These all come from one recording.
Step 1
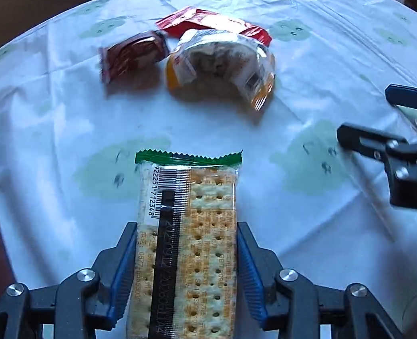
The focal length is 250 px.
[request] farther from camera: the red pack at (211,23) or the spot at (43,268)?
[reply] The red pack at (211,23), by depth.
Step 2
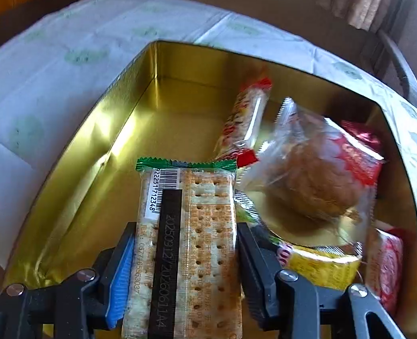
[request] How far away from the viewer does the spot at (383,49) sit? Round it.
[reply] The depth is 0.84 m.
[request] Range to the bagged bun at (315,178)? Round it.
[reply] The depth is 0.17 m.
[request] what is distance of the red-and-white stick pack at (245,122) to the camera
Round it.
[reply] Its depth is about 0.21 m.
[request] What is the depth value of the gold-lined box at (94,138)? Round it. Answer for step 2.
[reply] About 0.18 m from the camera.
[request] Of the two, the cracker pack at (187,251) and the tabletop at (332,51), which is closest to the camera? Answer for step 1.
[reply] The cracker pack is nearer.
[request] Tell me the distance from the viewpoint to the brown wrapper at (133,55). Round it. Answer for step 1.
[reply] Roughly 0.19 m.
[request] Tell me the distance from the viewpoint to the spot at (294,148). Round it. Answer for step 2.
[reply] About 0.19 m from the camera.
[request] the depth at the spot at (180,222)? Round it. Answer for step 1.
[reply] It's about 0.11 m away.
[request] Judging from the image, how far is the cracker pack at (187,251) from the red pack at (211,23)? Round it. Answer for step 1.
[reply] About 0.22 m, straight-line.
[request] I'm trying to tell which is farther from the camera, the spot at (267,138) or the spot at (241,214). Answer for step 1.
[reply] It would be the spot at (267,138).
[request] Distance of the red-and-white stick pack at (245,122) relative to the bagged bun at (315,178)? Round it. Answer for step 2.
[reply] Somewhere around 0.07 m.
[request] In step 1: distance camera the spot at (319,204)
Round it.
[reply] Its depth is about 0.14 m.
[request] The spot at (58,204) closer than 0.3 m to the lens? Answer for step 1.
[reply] yes
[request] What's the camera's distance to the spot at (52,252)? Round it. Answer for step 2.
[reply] Somewhere near 0.15 m.
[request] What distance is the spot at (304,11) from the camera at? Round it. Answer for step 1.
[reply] About 0.26 m.
